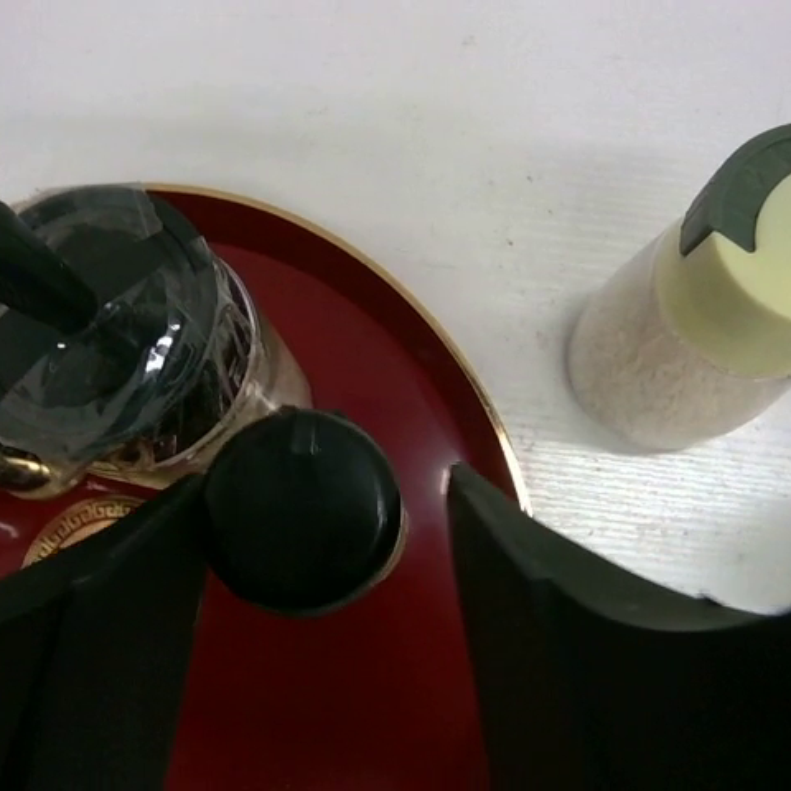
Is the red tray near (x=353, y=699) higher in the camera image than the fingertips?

No.

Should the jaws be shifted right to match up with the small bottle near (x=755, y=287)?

Yes.

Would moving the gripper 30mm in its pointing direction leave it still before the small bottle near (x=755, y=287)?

No.

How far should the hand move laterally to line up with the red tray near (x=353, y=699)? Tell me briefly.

It's 6mm to the right.

